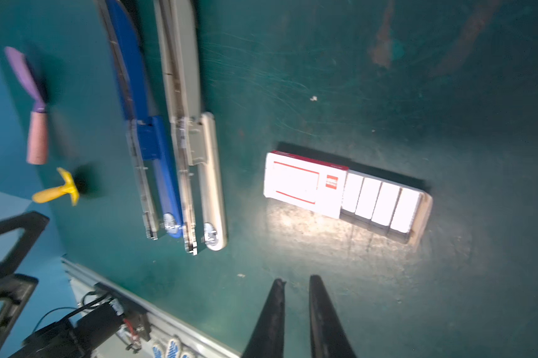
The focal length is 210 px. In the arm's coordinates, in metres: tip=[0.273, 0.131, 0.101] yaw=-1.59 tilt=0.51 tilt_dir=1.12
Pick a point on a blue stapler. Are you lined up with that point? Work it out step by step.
Blue stapler: at (142, 132)
Going straight down, the gripper lands at: (338, 210)
Error right in the picture ~ -0.225 m
Error up in the picture ~ 0.049 m
Picture right, in the arm's axes = (cos(yaw), sin(yaw)) = (cos(-1.59), sin(-1.59)) = (-0.019, -1.000)
Picture up, in the arm's axes = (-sin(yaw), cos(yaw)) = (1.000, -0.019)
Move = error right * picture right + error up * picture up = -0.225 * (-0.019, -1.000) + 0.049 * (1.000, -0.019) = (0.053, 0.224) m
Goal = tip + move = (0.273, 0.131) + (0.053, 0.224) = (0.326, 0.355) m
Length of the move = sqrt(0.053**2 + 0.224**2) = 0.230 m
Lined up (within 0.02 m)? 0.230 >= 0.02, so no
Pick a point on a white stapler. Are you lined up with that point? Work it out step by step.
White stapler: at (205, 165)
Going straight down, the gripper lands at: (338, 210)
Error right in the picture ~ -0.143 m
Error up in the picture ~ 0.019 m
Picture right, in the arm's axes = (cos(yaw), sin(yaw)) = (cos(-1.59), sin(-1.59)) = (-0.019, -1.000)
Picture up, in the arm's axes = (-sin(yaw), cos(yaw)) = (1.000, -0.019)
Move = error right * picture right + error up * picture up = -0.143 * (-0.019, -1.000) + 0.019 * (1.000, -0.019) = (0.022, 0.143) m
Goal = tip + move = (0.273, 0.131) + (0.022, 0.143) = (0.295, 0.274) m
Length of the move = sqrt(0.022**2 + 0.143**2) = 0.145 m
Lined up (within 0.02 m)? 0.145 >= 0.02, so no
